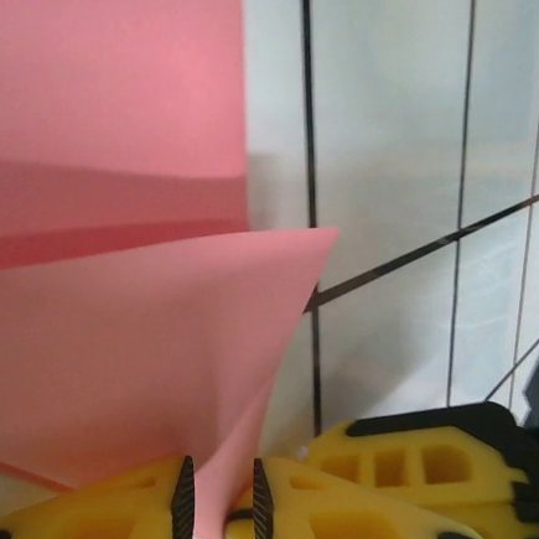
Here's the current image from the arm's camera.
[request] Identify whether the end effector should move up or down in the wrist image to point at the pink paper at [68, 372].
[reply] Up.
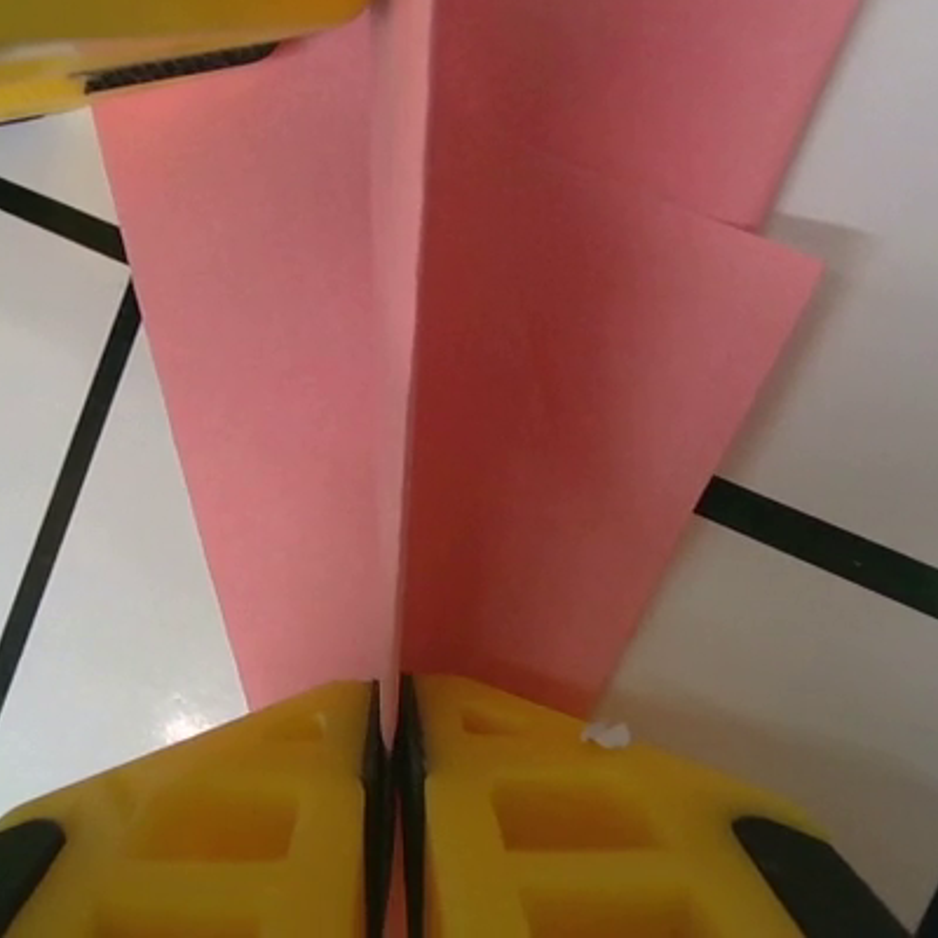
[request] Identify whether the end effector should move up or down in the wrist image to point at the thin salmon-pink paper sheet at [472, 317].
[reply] Up.
